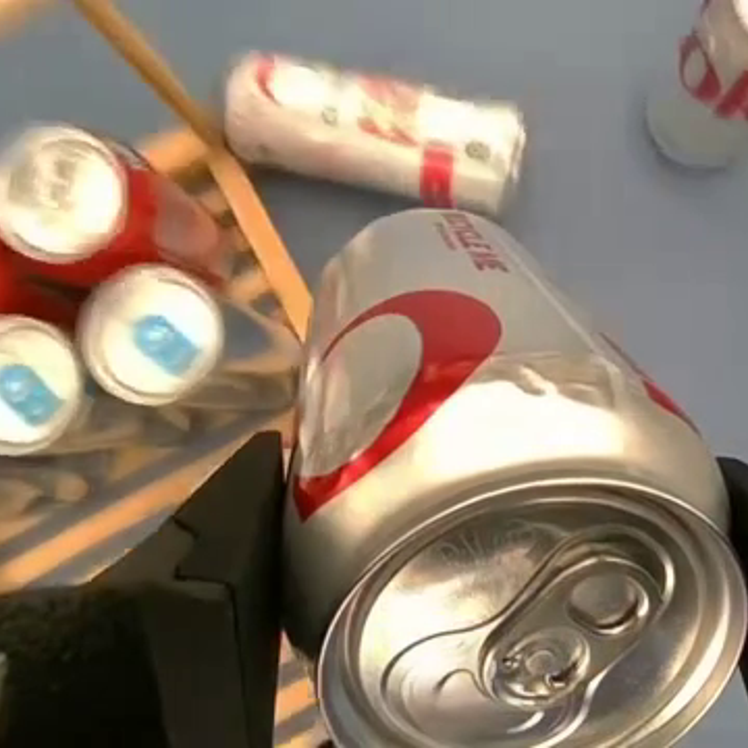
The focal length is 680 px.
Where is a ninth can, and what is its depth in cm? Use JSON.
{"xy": [499, 543], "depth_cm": 7.7}
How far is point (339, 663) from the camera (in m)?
0.079
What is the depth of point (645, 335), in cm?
38.8
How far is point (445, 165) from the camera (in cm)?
34.1
